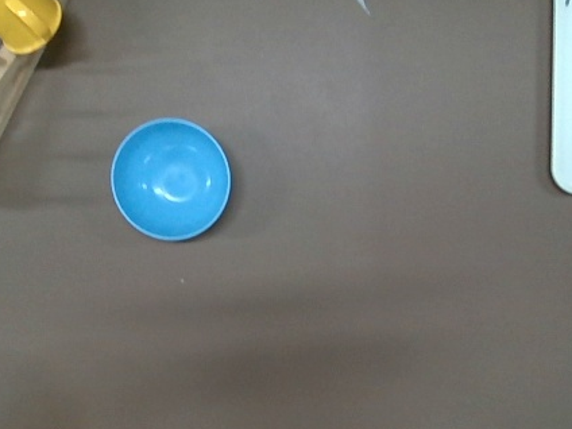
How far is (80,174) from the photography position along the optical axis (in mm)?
633

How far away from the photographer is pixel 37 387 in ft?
2.136

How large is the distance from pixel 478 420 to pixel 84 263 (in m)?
0.538

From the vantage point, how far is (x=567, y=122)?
0.635 meters

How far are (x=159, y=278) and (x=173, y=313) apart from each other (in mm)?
47

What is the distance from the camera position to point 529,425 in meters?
0.660

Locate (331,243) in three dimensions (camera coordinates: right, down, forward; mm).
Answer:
(55, 36, 642)

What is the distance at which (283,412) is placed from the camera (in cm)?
65.6

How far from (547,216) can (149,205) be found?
48.0 centimetres

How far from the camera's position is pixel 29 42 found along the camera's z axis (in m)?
0.554

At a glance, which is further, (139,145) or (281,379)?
(281,379)

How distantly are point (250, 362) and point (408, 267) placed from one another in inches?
9.05

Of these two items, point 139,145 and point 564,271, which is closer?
point 139,145

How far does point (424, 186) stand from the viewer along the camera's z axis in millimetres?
639

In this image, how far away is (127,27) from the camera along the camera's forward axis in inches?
24.51

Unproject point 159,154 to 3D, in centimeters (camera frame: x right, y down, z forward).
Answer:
(-14.8, -6.9, 61.2)

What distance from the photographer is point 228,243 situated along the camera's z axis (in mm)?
641

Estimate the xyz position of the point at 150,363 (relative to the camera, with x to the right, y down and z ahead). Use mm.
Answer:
(-173, 190, 650)

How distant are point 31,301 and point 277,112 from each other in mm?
387

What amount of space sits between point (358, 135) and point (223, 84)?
17.1cm
